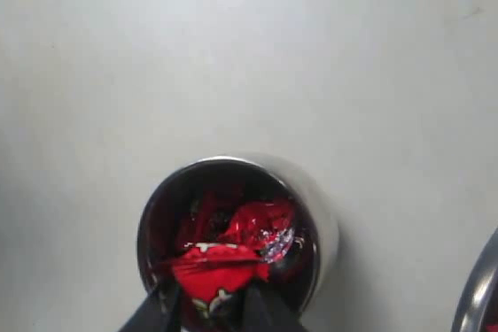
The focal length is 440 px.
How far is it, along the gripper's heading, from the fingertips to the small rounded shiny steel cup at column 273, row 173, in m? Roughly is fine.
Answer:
0.04 m
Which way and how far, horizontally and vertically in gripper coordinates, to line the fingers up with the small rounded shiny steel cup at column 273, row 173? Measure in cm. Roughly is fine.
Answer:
right by 2 cm, up by 3 cm
